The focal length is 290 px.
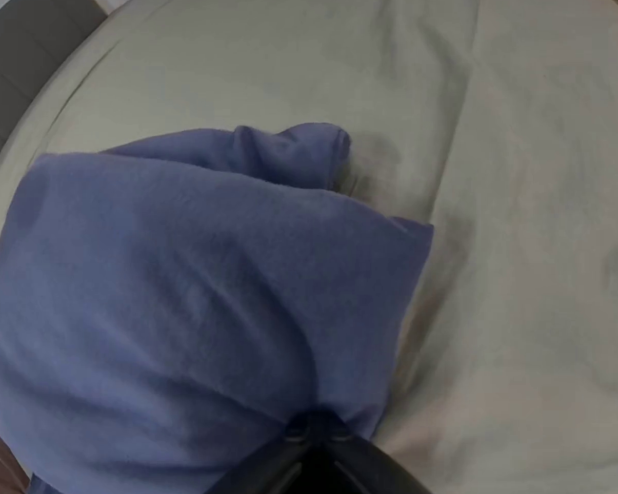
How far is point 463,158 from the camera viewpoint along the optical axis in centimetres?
10.5

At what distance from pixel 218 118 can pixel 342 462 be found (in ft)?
0.54

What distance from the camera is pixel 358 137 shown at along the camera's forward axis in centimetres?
12.0

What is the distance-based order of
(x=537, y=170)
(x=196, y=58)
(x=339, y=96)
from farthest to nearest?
(x=196, y=58) > (x=339, y=96) > (x=537, y=170)

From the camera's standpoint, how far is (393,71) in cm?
13.2

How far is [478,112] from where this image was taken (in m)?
0.11

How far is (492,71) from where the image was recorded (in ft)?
0.40

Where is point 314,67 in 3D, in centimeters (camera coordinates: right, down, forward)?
(0.3, -10.1, 14.6)

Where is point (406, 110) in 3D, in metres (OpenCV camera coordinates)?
(0.043, -0.063, 0.119)

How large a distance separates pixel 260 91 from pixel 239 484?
0.566ft

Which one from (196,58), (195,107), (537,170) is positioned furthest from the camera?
(196,58)

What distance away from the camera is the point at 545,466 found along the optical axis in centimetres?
6.9

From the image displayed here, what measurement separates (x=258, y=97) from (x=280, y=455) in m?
0.16

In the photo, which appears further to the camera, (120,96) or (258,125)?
(120,96)

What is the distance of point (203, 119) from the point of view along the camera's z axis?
5.91 inches

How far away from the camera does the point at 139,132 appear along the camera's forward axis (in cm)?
16.6

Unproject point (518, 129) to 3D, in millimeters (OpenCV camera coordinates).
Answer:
(93, -58, 105)

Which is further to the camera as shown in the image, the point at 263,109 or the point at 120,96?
the point at 120,96

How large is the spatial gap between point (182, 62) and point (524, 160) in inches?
9.33

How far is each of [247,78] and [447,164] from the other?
122mm

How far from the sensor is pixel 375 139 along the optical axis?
117mm

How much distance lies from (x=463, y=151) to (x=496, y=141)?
0.02 meters

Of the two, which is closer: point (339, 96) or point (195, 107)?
point (339, 96)
